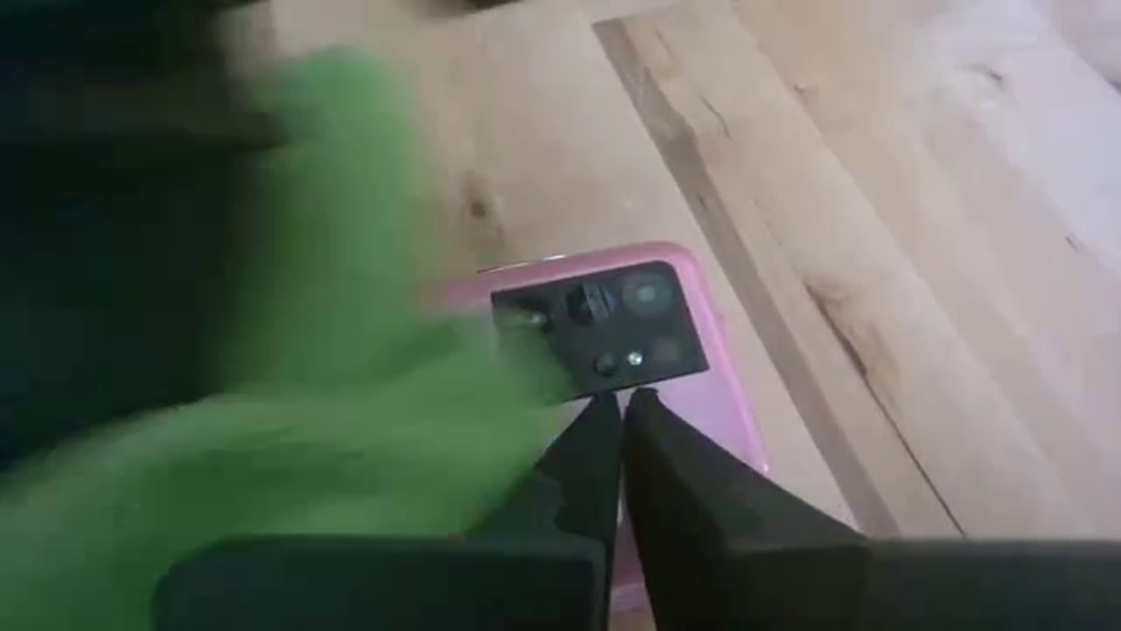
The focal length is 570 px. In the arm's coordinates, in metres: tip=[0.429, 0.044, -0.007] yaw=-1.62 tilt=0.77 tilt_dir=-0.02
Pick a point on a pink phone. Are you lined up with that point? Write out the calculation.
Pink phone: at (657, 377)
Spot straight below the gripper: (618, 416)
Offset right in the image ≈ 0.007 m
Offset up in the image ≈ 0.005 m
Image right, in the arm's axes = (cos(yaw), sin(yaw)) = (cos(-1.62), sin(-1.62)) = (-0.049, -0.999)
Image up, in the arm's axes = (-sin(yaw), cos(yaw)) = (0.999, -0.049)
Move = offset right * image right + offset up * image up = 0.007 * (-0.049, -0.999) + 0.005 * (0.999, -0.049) = (0.005, -0.007) m
Target = tip + move = (0.429, 0.044) + (0.005, -0.007) = (0.434, 0.037) m
Distance to move = sqrt(0.005^2 + (-0.007)^2) = 0.009 m
Lined up (within 0.02 m)? 0.009 < 0.02, so yes
